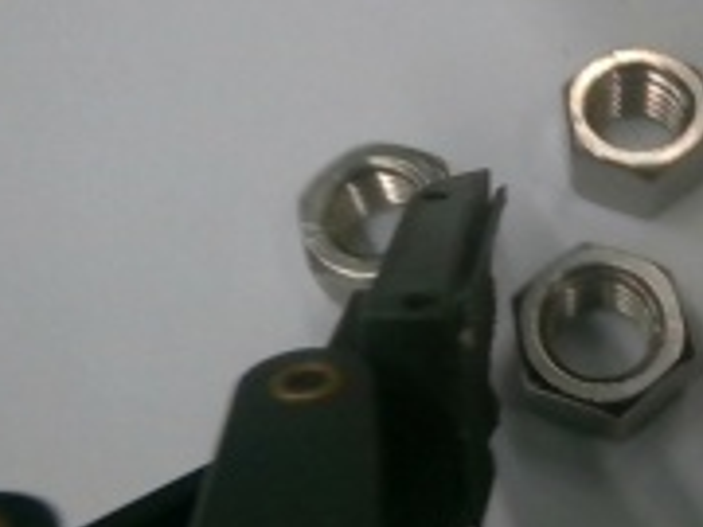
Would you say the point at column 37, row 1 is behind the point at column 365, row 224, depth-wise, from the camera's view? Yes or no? yes
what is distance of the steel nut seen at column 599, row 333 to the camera 11.2 cm
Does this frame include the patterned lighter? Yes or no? no
